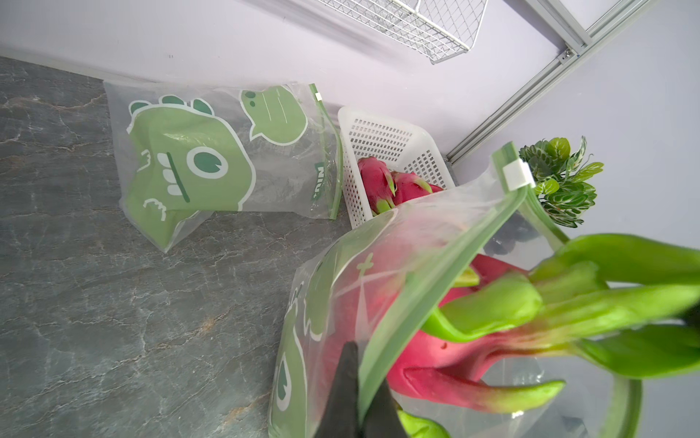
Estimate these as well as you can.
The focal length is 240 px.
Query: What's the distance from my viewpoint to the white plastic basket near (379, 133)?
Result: ~55.4 cm
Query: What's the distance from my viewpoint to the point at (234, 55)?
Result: ~43.6 cm
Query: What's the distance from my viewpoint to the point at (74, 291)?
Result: ~26.5 cm
